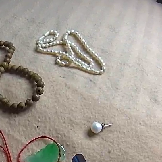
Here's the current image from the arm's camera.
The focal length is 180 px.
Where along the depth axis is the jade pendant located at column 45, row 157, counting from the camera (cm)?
12.2
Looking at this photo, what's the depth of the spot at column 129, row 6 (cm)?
26.3
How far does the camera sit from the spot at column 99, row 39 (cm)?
20.3
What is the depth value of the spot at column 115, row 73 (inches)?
7.0
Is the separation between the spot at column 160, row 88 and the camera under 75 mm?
no
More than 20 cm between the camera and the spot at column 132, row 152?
no
